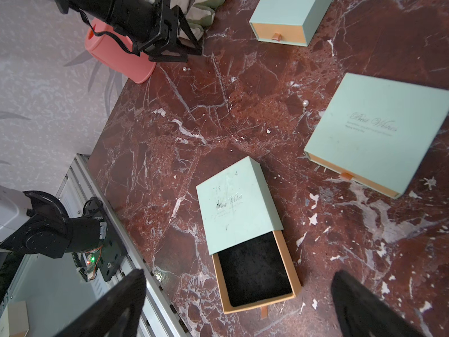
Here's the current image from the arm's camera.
Relative to the gripper, the marble seen at x=223, y=111 is on the left.
The distance between the lens and the mint box seen at x=378, y=127 is 17.8 cm.
To be in line with the mint box seen at x=378, y=127, the fingertips should slide 13.2 cm to the right.
